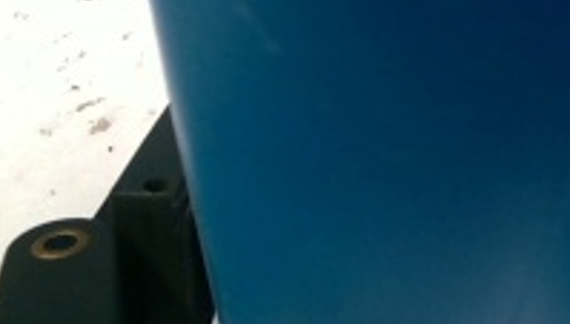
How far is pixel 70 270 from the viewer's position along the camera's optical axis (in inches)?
2.84

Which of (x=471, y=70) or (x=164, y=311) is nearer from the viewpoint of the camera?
(x=471, y=70)

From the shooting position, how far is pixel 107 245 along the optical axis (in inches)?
3.01

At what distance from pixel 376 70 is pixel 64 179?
0.151 meters

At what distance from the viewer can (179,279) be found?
8.3 cm

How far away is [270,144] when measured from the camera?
0.049 m

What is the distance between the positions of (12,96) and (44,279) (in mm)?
141

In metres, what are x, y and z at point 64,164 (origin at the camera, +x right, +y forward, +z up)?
(-0.061, 0.178, 0.000)

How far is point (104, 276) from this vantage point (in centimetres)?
7.1

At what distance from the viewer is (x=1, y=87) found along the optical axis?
0.198 metres

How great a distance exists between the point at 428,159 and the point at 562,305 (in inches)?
0.89

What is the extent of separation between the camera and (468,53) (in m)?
0.038

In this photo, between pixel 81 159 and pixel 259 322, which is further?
pixel 81 159

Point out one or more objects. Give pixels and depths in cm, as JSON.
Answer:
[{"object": "blue wall", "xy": [519, 41], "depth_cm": 3.6}]

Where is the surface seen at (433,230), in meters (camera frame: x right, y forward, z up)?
(0.012, 0.050, -0.005)

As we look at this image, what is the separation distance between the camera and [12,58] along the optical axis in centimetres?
20.6

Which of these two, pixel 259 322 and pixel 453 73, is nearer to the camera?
pixel 453 73

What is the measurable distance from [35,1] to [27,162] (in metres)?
0.075
